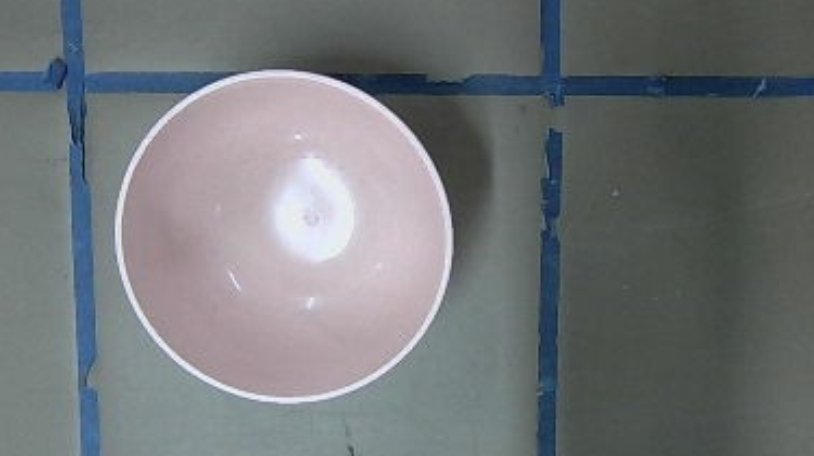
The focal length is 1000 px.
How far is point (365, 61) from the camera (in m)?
0.504
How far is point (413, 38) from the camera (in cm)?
50.2
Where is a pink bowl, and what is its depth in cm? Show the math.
Position in the image: (285, 220)
Edges: (116, 237), (450, 237)
Span in the image = 450 - 116 = 334 px
Real span ≈ 15.3 cm
Depth = focal length · real span / span in the image = 1000 · 15.3 / 334 = 45.8 cm
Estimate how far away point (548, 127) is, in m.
0.508
